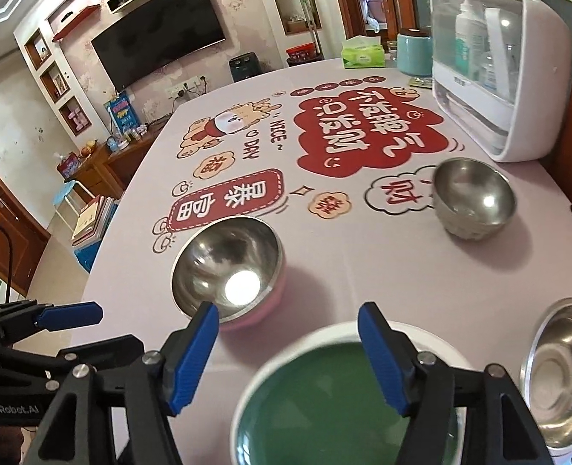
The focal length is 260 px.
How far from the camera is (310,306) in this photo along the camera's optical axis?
0.862ft

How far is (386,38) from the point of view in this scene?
1178 millimetres

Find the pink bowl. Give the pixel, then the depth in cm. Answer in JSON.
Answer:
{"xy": [226, 270], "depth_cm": 27.2}

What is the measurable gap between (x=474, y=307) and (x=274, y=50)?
7.086ft

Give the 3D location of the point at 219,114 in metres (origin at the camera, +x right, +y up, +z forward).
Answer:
(-0.187, 0.336, 0.670)

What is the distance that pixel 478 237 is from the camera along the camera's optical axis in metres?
0.226

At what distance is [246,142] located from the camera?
512 millimetres

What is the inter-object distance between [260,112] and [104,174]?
2.099m

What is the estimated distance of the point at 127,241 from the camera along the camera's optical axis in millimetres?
422

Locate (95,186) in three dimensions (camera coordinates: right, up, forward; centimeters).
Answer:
(-179.8, 44.3, 195.6)

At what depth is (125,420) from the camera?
0.695 ft

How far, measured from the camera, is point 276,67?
1818 mm

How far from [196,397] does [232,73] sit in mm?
2021

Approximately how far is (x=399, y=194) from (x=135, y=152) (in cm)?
225.2

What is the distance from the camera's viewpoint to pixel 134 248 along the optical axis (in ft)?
1.317

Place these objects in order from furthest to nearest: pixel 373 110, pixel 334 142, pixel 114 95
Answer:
pixel 114 95
pixel 373 110
pixel 334 142

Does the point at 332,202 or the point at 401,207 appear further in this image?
the point at 332,202

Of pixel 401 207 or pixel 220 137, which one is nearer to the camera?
pixel 401 207
